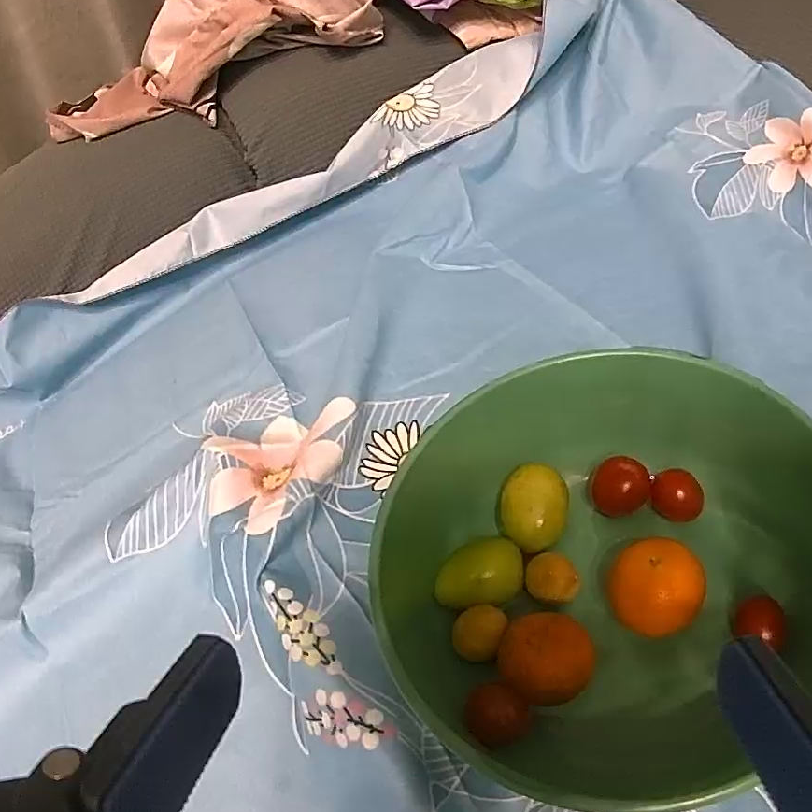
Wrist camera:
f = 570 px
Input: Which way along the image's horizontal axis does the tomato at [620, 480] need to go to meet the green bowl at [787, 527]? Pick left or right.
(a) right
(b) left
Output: a
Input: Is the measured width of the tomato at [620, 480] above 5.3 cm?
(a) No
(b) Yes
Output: a
